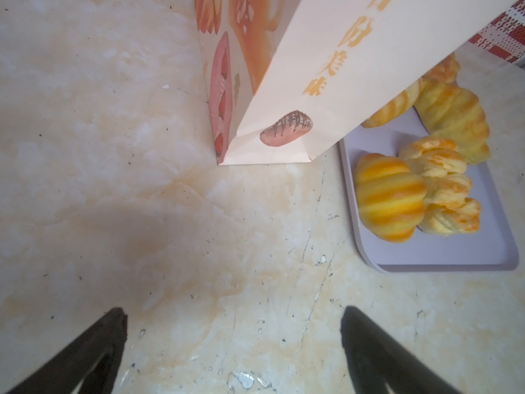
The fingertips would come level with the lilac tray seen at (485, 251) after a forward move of 16.5 centimetres.
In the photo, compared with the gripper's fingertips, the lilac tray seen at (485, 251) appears higher.
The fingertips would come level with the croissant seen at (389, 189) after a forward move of 13.1 centimetres.
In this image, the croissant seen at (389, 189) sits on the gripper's right.
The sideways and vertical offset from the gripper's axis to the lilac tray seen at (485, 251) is 33.6 centimetres to the right and 10.6 centimetres down.
